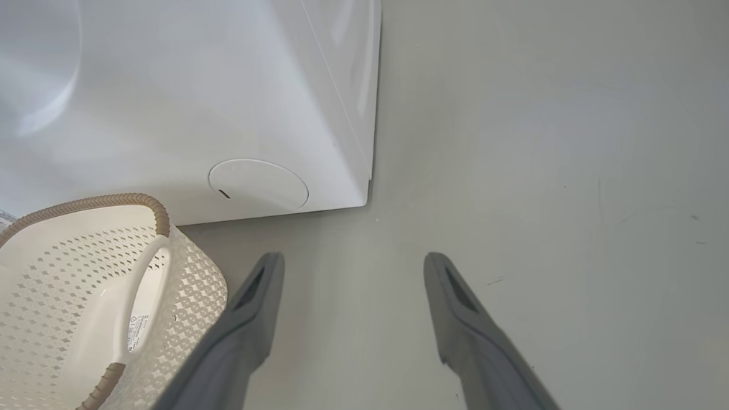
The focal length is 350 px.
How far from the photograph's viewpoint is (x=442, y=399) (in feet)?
0.957

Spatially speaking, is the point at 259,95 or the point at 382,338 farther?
the point at 382,338

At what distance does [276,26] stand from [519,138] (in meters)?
0.305

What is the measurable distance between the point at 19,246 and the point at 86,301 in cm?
11.1

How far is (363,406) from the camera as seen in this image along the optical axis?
303 mm

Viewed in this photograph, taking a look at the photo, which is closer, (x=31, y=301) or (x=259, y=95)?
(x=259, y=95)

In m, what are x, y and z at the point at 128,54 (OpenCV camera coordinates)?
(-0.162, -0.104, 0.228)

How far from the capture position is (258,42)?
0.218 m

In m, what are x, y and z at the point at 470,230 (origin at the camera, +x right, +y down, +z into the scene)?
(0.107, 0.025, 0.366)

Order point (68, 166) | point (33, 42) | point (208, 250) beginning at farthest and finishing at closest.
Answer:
point (208, 250)
point (68, 166)
point (33, 42)

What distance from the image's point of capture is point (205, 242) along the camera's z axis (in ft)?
1.500

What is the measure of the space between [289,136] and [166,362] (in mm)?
220

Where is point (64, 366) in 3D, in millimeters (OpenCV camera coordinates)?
(-379, 205, 408)

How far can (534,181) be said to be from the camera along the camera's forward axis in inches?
14.81

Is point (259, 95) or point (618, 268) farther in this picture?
point (618, 268)

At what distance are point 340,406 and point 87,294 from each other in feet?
1.274

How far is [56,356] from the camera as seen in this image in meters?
0.407

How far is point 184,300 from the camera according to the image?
1.036 ft

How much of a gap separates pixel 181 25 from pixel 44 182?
1.026ft

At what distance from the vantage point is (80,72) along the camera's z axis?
0.241 meters

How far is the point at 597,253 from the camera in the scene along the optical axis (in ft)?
1.055

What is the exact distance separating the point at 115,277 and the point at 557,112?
603 mm

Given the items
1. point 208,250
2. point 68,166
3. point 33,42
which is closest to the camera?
point 33,42
